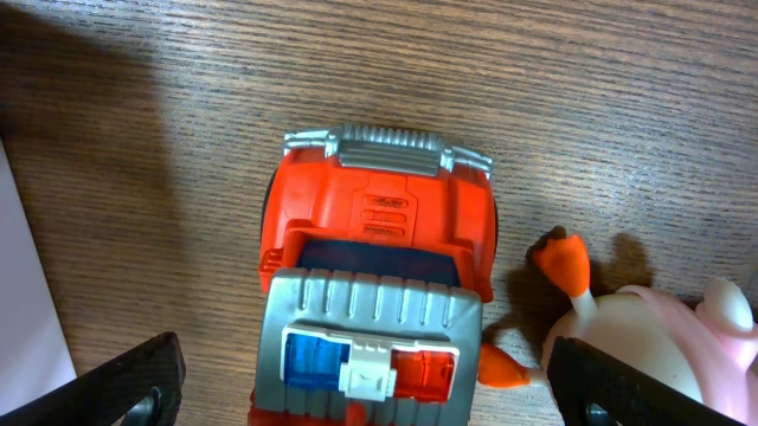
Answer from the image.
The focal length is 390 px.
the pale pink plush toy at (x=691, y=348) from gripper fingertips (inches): 3.4
